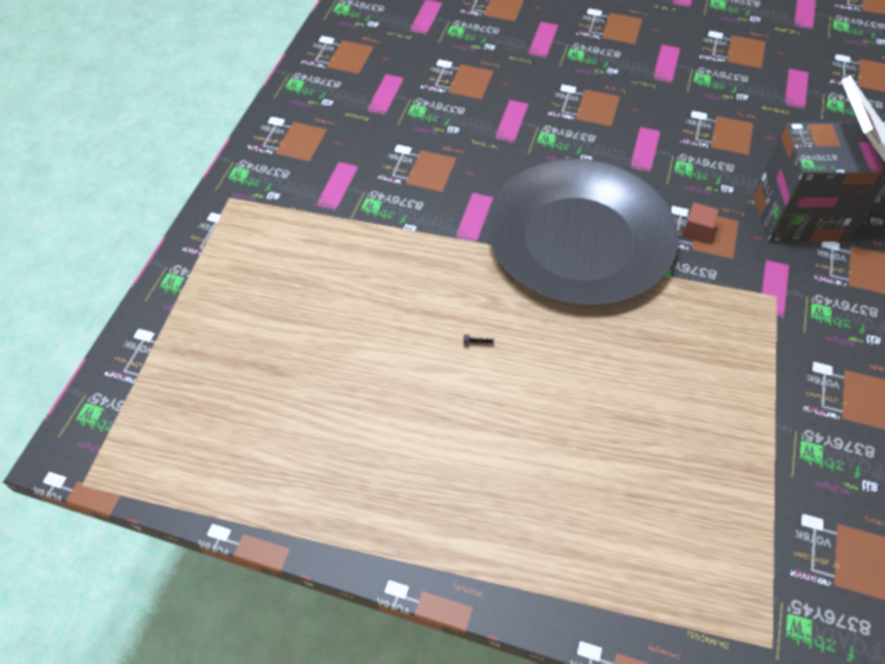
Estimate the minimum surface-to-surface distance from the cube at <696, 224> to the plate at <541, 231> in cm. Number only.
1.2
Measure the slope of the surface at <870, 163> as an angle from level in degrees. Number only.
0
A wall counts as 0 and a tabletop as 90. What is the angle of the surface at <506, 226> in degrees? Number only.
64
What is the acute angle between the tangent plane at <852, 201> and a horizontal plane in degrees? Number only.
90
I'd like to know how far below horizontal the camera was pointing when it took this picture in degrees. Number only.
57
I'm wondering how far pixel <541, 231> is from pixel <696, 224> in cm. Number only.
18.6
